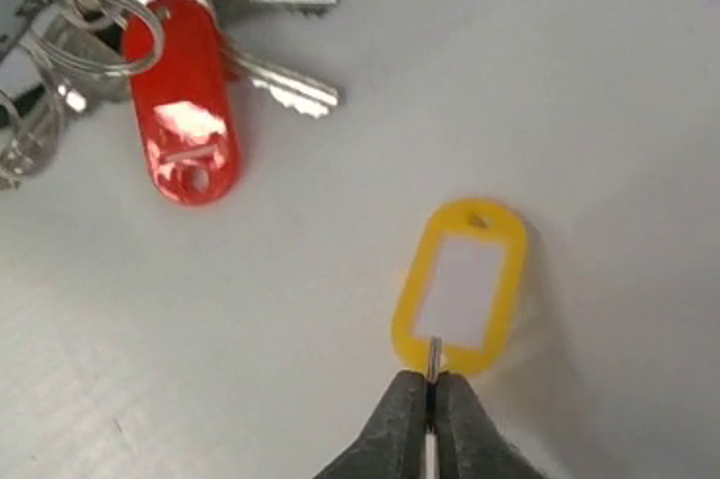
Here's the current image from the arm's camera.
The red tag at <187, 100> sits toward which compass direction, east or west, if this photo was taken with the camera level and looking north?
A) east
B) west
B
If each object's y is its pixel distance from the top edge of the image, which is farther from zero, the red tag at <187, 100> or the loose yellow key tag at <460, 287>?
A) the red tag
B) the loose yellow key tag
B
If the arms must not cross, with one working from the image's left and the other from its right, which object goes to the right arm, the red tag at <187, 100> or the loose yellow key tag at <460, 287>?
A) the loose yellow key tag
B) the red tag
A
